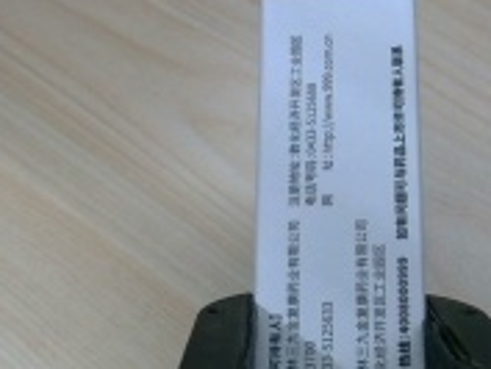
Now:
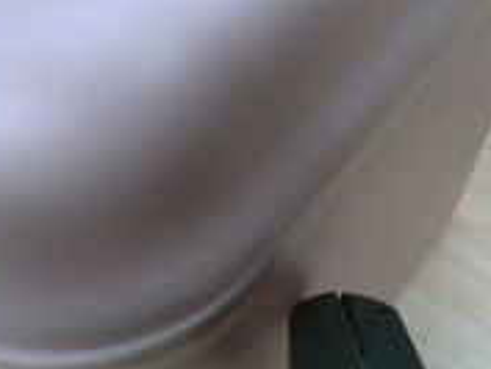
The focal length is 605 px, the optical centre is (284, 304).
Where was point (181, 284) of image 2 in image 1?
out of view
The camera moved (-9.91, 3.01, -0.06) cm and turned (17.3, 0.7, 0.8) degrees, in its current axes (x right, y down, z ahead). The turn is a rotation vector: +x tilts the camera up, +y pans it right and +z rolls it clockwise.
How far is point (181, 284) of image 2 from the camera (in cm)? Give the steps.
Match in image 1: out of view, so can't triangulate
Estimated depth ≈ 8.5 cm
